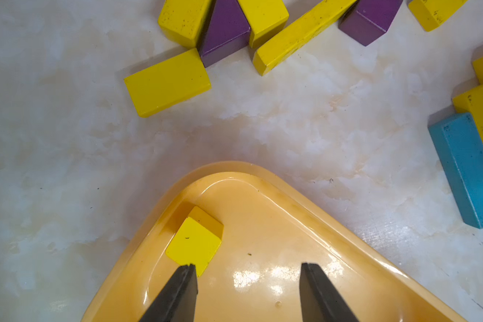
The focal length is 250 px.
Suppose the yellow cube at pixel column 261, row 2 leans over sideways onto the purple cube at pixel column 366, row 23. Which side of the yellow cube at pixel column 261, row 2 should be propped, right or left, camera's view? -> Right.
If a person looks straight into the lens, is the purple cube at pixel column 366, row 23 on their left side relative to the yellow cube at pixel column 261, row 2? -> Yes.
